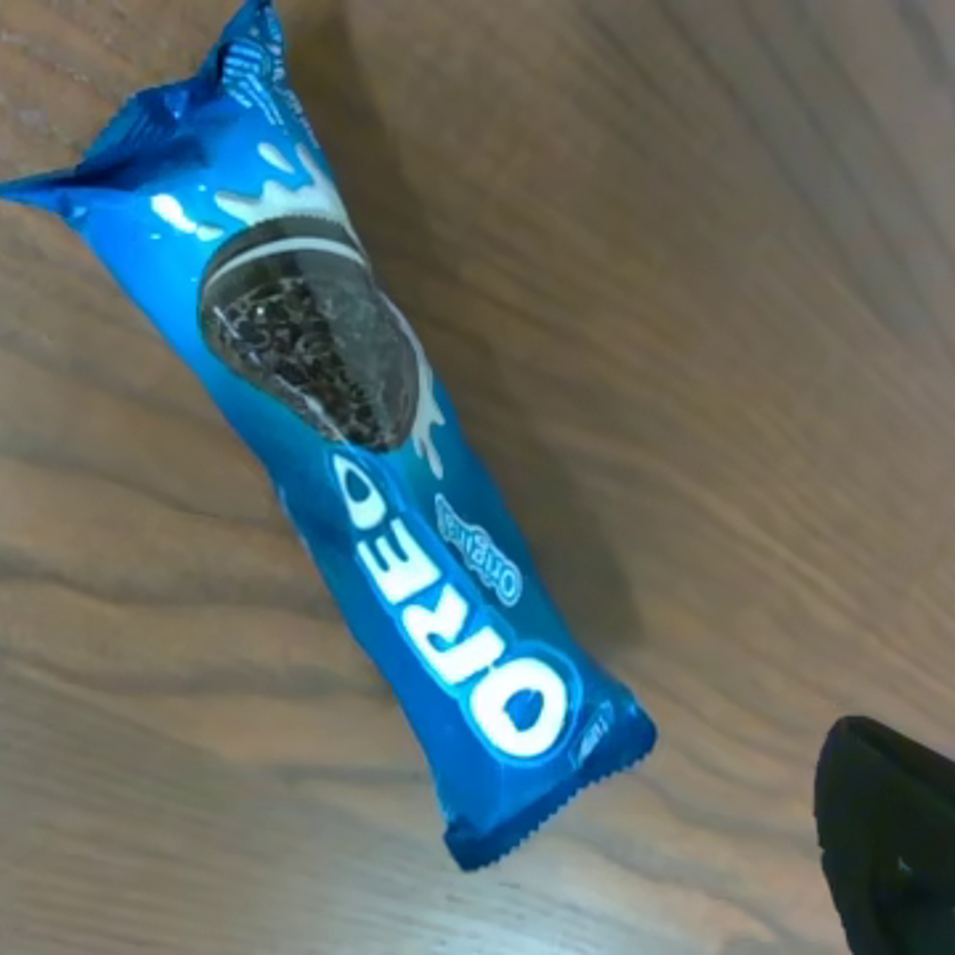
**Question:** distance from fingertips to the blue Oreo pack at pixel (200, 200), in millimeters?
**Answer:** The straight-line distance between the gripper tips and the blue Oreo pack at pixel (200, 200) is 95 mm.

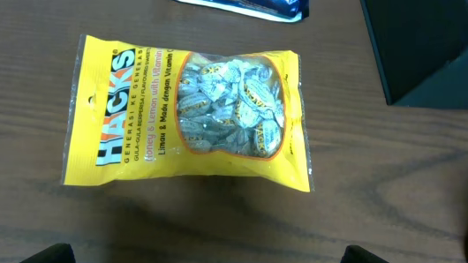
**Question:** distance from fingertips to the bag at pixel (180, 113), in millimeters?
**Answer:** The straight-line distance between the gripper tips and the bag at pixel (180, 113) is 111 mm.

